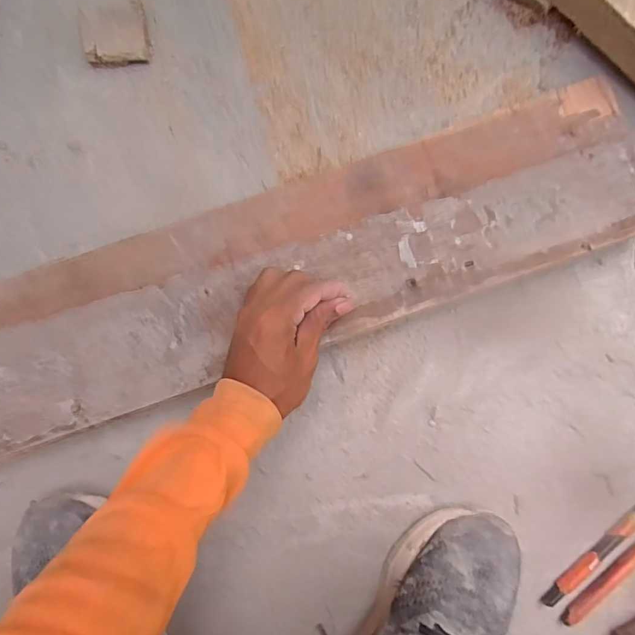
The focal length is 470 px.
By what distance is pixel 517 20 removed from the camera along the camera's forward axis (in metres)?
0.445

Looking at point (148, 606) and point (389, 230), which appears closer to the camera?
point (148, 606)

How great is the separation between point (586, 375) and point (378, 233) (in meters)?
0.244

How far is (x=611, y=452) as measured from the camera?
0.468 metres

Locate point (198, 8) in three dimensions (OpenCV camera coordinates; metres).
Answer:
(-0.104, -0.268, 0.416)

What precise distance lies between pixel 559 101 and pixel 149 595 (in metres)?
0.498

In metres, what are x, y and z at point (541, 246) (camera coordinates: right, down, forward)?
(0.192, -0.061, 0.423)

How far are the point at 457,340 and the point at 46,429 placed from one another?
0.374 meters

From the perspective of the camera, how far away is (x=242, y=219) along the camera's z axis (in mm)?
416

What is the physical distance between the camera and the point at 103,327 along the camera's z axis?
394 millimetres

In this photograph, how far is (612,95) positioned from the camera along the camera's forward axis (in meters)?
0.447

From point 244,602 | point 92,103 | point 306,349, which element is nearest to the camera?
point 306,349

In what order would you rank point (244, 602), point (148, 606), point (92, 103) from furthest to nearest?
point (244, 602), point (92, 103), point (148, 606)

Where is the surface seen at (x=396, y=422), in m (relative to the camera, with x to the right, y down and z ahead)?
(0.074, 0.100, 0.451)

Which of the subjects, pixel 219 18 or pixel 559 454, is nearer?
pixel 219 18

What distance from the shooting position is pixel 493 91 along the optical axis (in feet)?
1.470

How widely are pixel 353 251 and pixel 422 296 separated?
0.232 feet

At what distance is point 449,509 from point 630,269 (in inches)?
11.24

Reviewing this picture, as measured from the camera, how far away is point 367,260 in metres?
0.416

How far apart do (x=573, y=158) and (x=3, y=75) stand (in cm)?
50.0

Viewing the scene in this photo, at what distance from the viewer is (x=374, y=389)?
0.447 metres

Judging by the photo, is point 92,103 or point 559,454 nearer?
point 92,103

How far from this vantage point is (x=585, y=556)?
463mm
